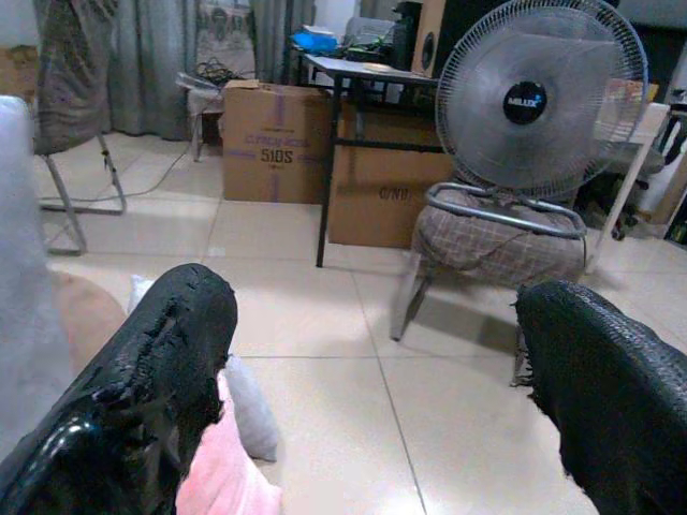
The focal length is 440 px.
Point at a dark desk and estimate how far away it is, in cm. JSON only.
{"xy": [369, 75], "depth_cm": 128.2}
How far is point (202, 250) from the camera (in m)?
1.598
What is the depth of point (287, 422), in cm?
97.5
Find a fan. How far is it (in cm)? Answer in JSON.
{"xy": [543, 97], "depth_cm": 99.6}
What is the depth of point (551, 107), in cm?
100.2
